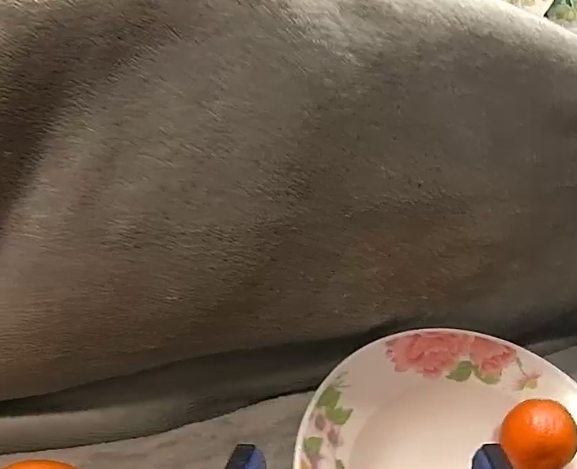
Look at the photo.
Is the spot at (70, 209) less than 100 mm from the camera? no
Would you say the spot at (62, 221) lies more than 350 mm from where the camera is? no
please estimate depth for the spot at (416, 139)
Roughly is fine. 158 mm
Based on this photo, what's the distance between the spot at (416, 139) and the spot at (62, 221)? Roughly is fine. 117 mm
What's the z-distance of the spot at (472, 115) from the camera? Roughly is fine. 161 mm
